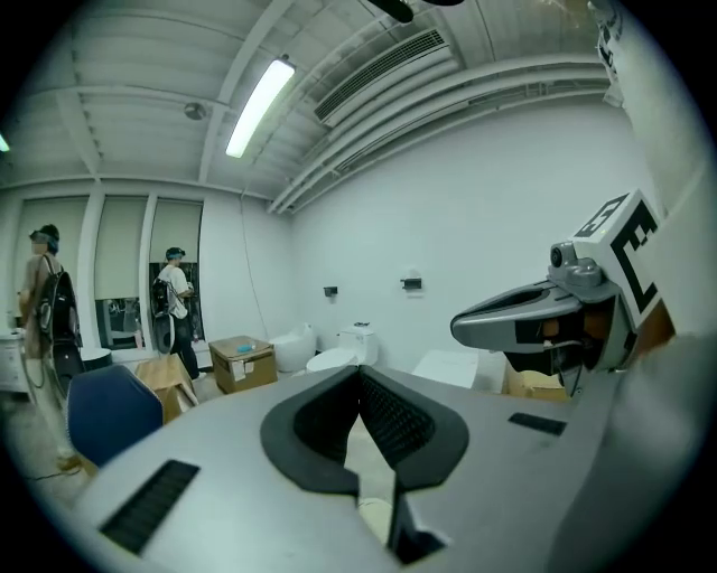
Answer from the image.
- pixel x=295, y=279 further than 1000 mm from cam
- yes
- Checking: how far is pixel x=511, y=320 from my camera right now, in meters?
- 0.092 m
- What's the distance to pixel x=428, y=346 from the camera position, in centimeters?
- 154.6 cm
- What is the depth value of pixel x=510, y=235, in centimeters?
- 107.6 cm
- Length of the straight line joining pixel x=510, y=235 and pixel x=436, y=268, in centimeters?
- 69.4 cm
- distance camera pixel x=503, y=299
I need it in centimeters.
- 13.7 cm
